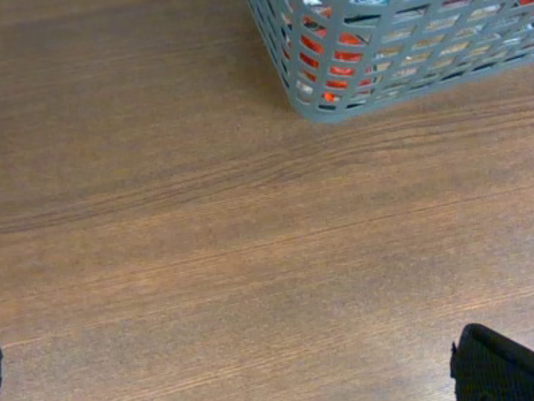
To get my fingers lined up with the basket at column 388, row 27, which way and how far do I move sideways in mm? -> 109 mm right
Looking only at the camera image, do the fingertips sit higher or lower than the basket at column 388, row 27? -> lower
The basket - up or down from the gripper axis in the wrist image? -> up
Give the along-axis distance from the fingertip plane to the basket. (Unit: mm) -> 272 mm
